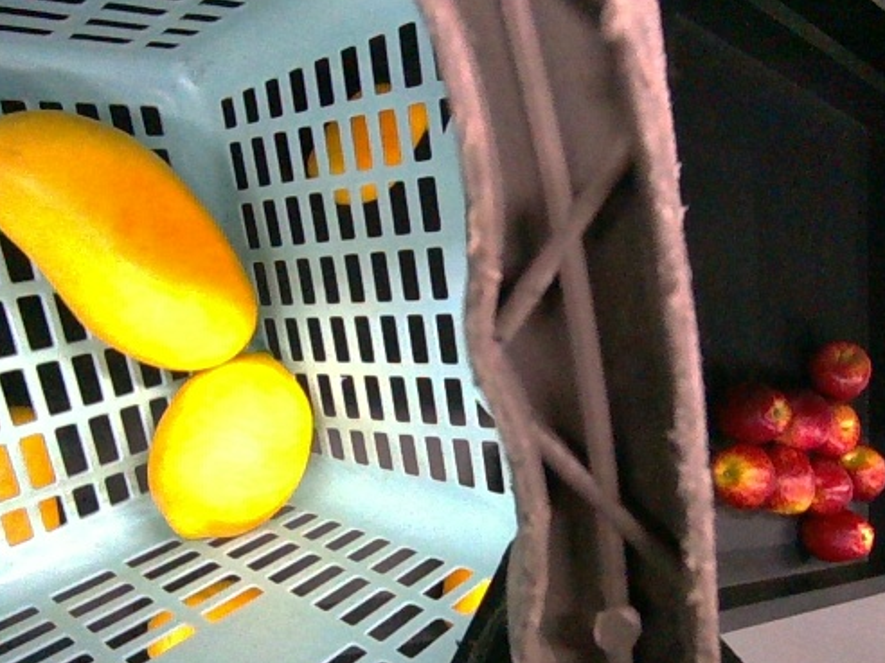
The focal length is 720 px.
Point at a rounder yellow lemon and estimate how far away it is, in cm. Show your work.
Location: (236, 432)
Endpoints: (150, 481), (312, 416)
Apparent size = sqrt((312 - 150)^2 + (481 - 416)^2) = 175 px
Real size ≈ 6.8 cm
Depth = focal length * real size / apparent size = 720 * 6.8 / 175 = 28.0 cm
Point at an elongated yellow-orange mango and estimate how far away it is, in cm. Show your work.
Location: (128, 245)
Endpoints: (55, 286), (178, 178)
Apparent size = sqrt((178 - 55)^2 + (286 - 178)^2) = 164 px
Real size ≈ 5.7 cm
Depth = focal length * real size / apparent size = 720 * 5.7 / 164 = 25.0 cm
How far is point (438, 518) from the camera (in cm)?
29.4
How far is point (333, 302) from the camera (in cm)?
29.3
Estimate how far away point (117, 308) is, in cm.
23.7
